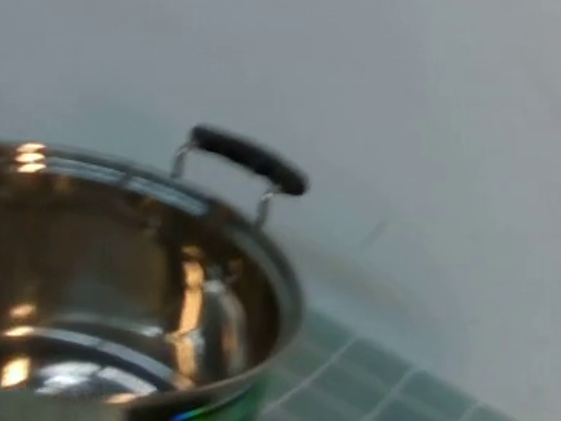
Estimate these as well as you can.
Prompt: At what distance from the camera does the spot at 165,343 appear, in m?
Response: Approximately 0.561 m.

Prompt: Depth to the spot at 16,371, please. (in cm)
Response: Approximately 54.4 cm.

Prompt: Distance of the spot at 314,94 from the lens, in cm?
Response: Somewhere near 63.7 cm.

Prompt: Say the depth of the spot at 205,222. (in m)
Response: 0.537 m.

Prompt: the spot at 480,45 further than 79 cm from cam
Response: no

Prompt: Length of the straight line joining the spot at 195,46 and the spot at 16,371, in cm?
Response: Just about 26.4 cm.

